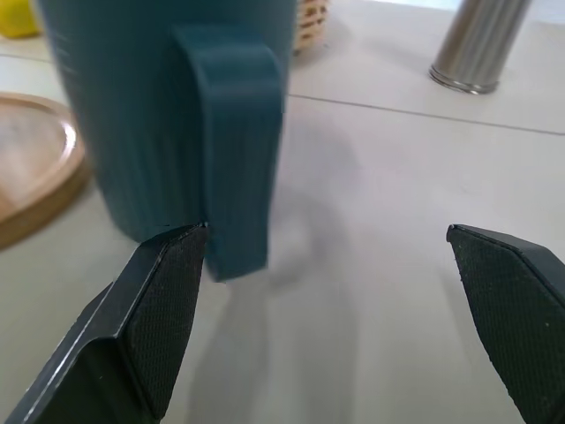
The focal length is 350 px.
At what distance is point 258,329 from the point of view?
119mm

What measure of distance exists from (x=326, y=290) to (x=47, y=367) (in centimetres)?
9.7

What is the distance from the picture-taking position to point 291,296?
0.426 ft

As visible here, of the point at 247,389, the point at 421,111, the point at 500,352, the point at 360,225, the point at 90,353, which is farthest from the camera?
the point at 421,111

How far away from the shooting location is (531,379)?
0.220ft

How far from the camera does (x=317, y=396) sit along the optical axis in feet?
0.348

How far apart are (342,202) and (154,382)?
127 mm

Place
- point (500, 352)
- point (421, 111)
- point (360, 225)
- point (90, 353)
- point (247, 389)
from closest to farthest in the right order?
point (90, 353) < point (500, 352) < point (247, 389) < point (360, 225) < point (421, 111)

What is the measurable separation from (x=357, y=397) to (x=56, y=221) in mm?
138

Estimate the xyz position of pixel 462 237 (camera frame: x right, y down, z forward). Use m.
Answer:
(0.051, 0.007, 0.096)

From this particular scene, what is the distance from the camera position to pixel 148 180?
10.9 centimetres

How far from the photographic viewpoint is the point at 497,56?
27.7 centimetres

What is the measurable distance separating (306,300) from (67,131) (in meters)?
0.157

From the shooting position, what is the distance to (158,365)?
0.066 m

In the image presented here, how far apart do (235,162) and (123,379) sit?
52 millimetres

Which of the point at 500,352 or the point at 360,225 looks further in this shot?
the point at 360,225

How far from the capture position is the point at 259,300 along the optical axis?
12.7cm

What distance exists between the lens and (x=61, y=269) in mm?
132

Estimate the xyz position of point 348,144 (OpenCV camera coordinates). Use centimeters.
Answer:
(4.3, -4.2, 21.5)

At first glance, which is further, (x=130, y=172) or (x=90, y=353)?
(x=130, y=172)

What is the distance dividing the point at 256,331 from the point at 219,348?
0.013m

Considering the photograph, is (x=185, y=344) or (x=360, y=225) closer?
(x=185, y=344)

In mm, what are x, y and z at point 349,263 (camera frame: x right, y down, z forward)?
(29, 21, 144)
